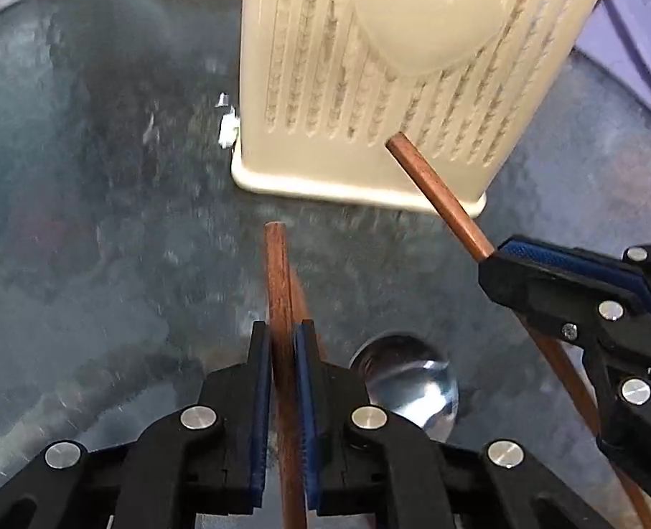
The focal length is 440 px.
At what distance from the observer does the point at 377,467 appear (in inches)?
2.92

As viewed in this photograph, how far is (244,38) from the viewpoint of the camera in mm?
147

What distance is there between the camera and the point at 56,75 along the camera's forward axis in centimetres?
24.4

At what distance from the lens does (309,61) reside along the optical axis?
154mm

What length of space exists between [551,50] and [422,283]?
11.6 cm

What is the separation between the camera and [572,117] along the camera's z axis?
33.1 cm

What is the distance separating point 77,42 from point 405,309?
1.009 ft

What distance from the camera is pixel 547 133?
302 millimetres

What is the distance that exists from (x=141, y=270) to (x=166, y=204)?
3.9 centimetres

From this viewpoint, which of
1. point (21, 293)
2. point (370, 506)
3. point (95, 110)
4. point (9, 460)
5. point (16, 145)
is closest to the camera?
point (370, 506)

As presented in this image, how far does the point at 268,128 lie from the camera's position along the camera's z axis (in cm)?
18.3

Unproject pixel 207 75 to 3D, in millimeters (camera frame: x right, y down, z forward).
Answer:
(-77, -125, 265)

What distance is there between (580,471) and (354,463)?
0.469 feet

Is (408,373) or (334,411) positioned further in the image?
(408,373)

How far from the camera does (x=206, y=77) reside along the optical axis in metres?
0.263

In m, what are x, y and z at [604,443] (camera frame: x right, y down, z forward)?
(0.062, 0.041, 0.078)

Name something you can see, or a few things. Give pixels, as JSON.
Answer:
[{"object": "wooden chopstick", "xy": [280, 283]}]

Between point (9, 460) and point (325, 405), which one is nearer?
point (325, 405)
